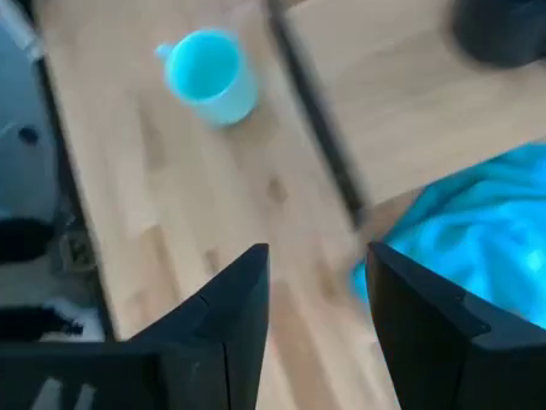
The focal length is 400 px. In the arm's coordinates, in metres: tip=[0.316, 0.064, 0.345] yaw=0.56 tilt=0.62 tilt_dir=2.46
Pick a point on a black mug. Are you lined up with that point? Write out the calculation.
Black mug: pixel (521, 22)
Spot straight below the gripper: (364, 275)
Offset right in the picture ≈ 0.114 m
Offset up in the picture ≈ 0.157 m
Picture right, in the arm's axes = (cos(yaw), sin(yaw)) = (cos(0.56), sin(0.56)) = (0.847, 0.531)
Picture up, in the arm's axes = (-sin(yaw), cos(yaw)) = (-0.531, 0.847)
Move = offset right * picture right + offset up * picture up = 0.114 * (0.847, 0.531) + 0.157 * (-0.531, 0.847) = (0.013, 0.194) m
Goal = tip + move = (0.316, 0.064) + (0.013, 0.194) = (0.329, 0.258) m
Length of the move = sqrt(0.013^2 + 0.194^2) = 0.194 m
Lined up (within 0.02 m)? 0.194 >= 0.02, so no
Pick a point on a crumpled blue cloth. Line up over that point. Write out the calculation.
Crumpled blue cloth: pixel (508, 240)
Spot straight below the gripper: (364, 275)
Offset right in the picture ≈ 0.146 m
Offset up in the picture ≈ 0.034 m
Picture right, in the arm's axes = (cos(yaw), sin(yaw)) = (cos(0.56), sin(0.56)) = (0.847, 0.531)
Picture up, in the arm's axes = (-sin(yaw), cos(yaw)) = (-0.531, 0.847)
Move = offset right * picture right + offset up * picture up = 0.146 * (0.847, 0.531) + 0.034 * (-0.531, 0.847) = (0.106, 0.106) m
Goal = tip + move = (0.316, 0.064) + (0.106, 0.106) = (0.422, 0.170) m
Length of the move = sqrt(0.106^2 + 0.106^2) = 0.150 m
Lined up before moving (within 0.02 m)? 0.150 >= 0.02, so no
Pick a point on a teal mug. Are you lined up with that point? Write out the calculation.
Teal mug: pixel (207, 74)
Spot straight below the gripper: (364, 275)
Offset right in the picture ≈ -0.177 m
Offset up in the picture ≈ 0.239 m
Picture right, in the arm's axes = (cos(yaw), sin(yaw)) = (cos(0.56), sin(0.56)) = (0.847, 0.531)
Picture up, in the arm's axes = (-sin(yaw), cos(yaw)) = (-0.531, 0.847)
Move = offset right * picture right + offset up * picture up = -0.177 * (0.847, 0.531) + 0.239 * (-0.531, 0.847) = (-0.277, 0.108) m
Goal = tip + move = (0.316, 0.064) + (-0.277, 0.108) = (0.039, 0.172) m
Length of the move = sqrt((-0.277)^2 + 0.108^2) = 0.297 m
Lined up (within 0.02 m)? 0.297 >= 0.02, so no
